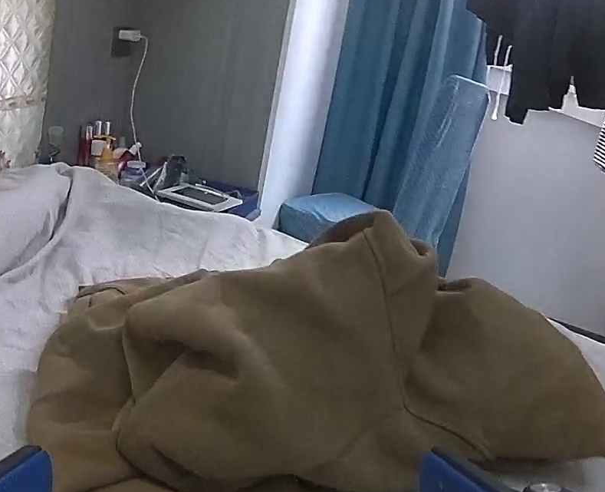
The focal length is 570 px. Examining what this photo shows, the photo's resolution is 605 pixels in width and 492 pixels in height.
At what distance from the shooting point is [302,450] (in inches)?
16.83

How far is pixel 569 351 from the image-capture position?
0.570m

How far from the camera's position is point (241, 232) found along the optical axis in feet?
3.306

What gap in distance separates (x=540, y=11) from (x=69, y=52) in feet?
4.141

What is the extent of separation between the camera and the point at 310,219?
1908 mm

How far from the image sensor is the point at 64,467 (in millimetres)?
429

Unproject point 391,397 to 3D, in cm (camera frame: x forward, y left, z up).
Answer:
(48.2, -7.8, -12.9)

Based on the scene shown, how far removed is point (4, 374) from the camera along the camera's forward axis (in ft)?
1.768

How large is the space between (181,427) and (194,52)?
1456 mm

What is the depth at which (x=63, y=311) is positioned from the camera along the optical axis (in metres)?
0.694

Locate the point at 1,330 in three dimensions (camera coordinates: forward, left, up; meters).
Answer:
(0.610, 0.355, -0.093)

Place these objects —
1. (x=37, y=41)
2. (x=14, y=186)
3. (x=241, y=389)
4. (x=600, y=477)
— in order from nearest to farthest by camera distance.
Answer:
1. (x=241, y=389)
2. (x=600, y=477)
3. (x=14, y=186)
4. (x=37, y=41)

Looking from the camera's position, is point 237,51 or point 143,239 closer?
point 143,239

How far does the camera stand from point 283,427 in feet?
1.403

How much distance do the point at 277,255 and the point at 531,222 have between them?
5.888 feet

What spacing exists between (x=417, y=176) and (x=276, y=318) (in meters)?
1.269

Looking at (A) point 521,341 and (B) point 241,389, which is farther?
(A) point 521,341

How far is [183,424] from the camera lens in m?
0.435

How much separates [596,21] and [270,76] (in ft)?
3.063

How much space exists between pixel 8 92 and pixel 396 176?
1.631m

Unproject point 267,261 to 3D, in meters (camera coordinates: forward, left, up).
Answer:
(0.951, 0.058, -0.025)

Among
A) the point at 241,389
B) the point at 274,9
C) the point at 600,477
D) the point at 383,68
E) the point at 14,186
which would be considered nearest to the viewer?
the point at 241,389

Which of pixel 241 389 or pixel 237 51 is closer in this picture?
pixel 241 389
